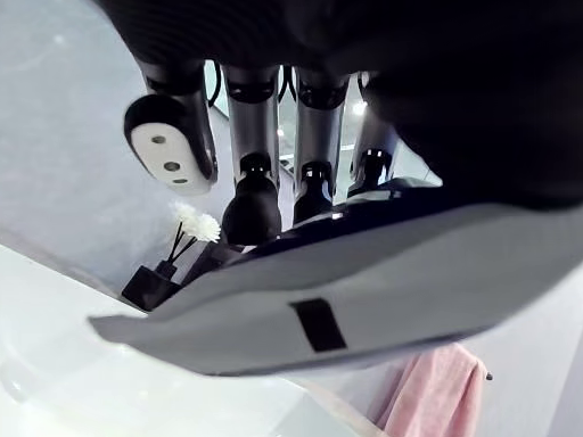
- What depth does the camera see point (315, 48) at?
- Around 6.3 cm
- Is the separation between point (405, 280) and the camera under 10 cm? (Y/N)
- Y
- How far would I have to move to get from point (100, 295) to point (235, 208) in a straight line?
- Around 30.4 cm
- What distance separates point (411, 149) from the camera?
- Around 7.3 cm
